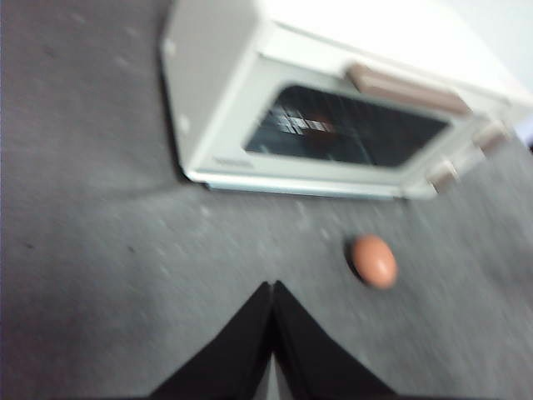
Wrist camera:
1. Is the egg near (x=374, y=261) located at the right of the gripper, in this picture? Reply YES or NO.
YES
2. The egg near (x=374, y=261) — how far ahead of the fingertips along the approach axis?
Around 10.3 inches forward.
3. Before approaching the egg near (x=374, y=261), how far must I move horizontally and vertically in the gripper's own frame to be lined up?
Move 4.3 inches right and 5.4 inches down.
